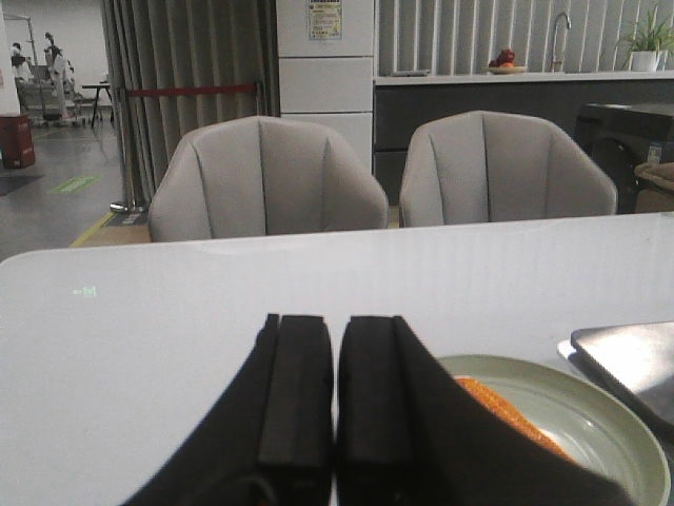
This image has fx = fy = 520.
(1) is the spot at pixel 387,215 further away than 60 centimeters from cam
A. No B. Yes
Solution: B
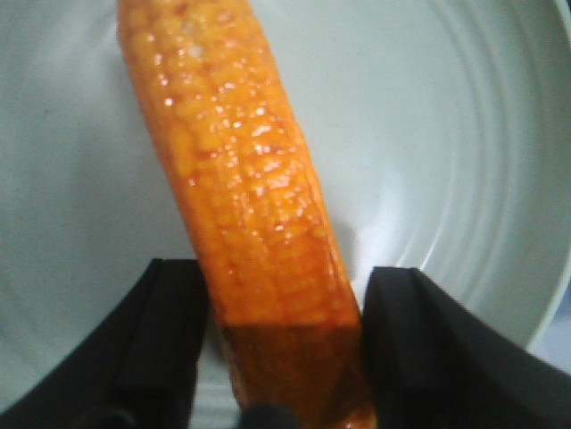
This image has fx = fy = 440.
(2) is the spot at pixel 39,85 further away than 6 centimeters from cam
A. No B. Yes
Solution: B
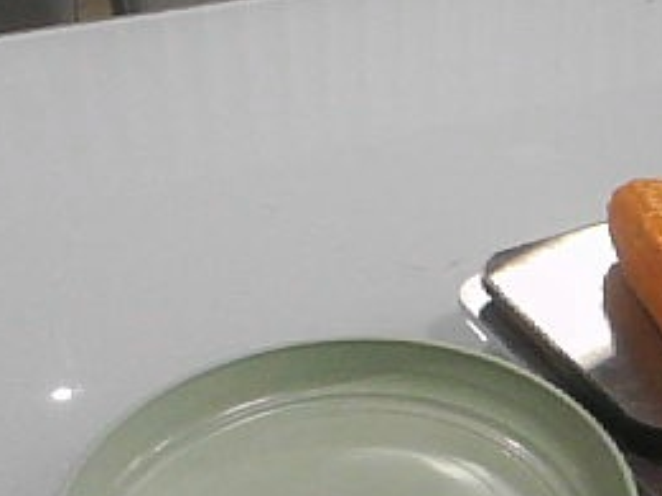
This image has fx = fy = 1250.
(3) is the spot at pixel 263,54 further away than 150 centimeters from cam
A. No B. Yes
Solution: A
